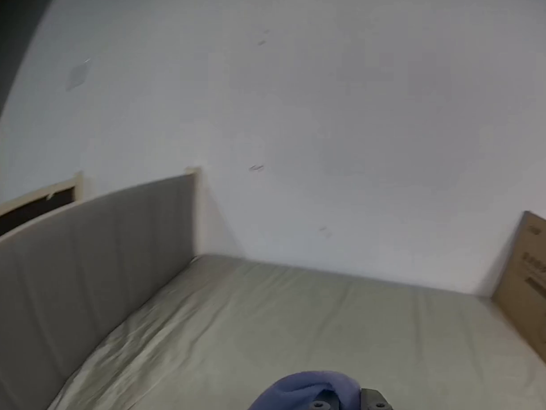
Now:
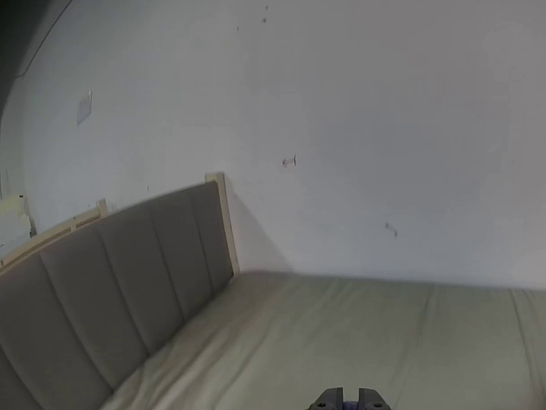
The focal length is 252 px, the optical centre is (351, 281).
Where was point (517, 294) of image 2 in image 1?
[421, 291]
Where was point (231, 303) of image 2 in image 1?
[197, 276]
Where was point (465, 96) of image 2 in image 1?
[399, 139]
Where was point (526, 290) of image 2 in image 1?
[429, 289]
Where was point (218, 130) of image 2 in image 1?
[202, 131]
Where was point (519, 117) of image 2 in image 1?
[438, 159]
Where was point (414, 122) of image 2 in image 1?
[356, 154]
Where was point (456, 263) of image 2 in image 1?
[374, 263]
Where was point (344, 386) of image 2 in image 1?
[286, 335]
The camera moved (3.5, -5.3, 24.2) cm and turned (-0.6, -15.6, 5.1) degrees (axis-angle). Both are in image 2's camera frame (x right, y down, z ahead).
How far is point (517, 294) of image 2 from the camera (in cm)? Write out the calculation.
Match in image 1: (421, 291)
Lens distortion: too large to triangulate
Depth ≈ 75.2 cm
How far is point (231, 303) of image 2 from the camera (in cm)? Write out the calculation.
Match in image 1: (197, 276)
Lens distortion: too large to triangulate
Depth ≈ 72.6 cm
